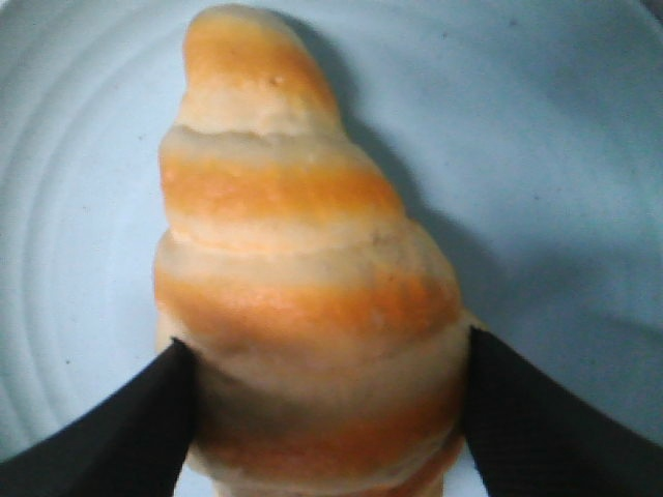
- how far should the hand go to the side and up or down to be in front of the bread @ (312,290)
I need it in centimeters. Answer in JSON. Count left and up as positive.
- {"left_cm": 0.5, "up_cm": 2.7}
